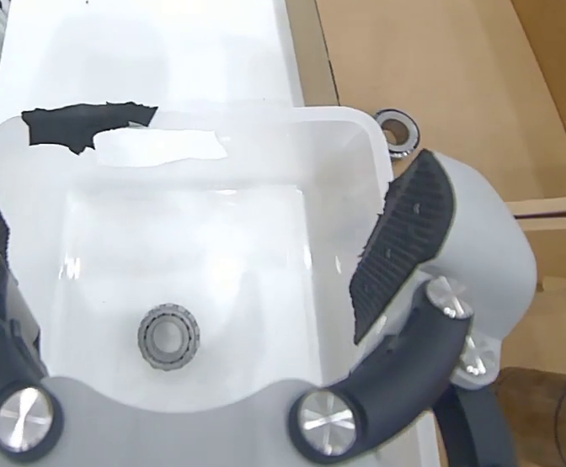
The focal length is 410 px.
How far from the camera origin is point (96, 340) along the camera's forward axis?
25.1cm

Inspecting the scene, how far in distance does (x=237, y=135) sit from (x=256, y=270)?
0.102 metres

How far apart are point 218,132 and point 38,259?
15.4 cm

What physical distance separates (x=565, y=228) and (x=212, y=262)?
7.94 inches

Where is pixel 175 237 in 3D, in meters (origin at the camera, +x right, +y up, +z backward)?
(-0.073, -0.005, -0.271)

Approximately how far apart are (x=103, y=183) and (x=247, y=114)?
0.129 metres

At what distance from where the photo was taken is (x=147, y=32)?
291 millimetres

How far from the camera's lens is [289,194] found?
0.289 m

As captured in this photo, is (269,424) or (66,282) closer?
(269,424)

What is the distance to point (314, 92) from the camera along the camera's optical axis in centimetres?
27.5

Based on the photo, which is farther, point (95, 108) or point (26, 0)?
point (26, 0)

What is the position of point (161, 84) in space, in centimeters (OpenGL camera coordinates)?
(-9.3, 11.2, -28.6)

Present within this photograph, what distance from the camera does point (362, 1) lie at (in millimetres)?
328

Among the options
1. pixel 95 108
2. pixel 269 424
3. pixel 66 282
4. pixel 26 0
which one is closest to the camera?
pixel 269 424

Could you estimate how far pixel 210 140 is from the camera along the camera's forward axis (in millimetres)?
209

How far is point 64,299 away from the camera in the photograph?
0.819ft

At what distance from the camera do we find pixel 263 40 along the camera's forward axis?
12.15 inches

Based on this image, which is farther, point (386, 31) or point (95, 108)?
point (386, 31)

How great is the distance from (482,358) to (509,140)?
28.5 centimetres

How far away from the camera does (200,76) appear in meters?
0.293

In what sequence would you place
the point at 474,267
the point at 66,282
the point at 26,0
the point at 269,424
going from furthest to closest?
the point at 26,0, the point at 66,282, the point at 474,267, the point at 269,424

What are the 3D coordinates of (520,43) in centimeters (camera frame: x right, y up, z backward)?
(20.1, 15.8, -34.9)

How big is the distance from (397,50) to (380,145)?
0.549ft
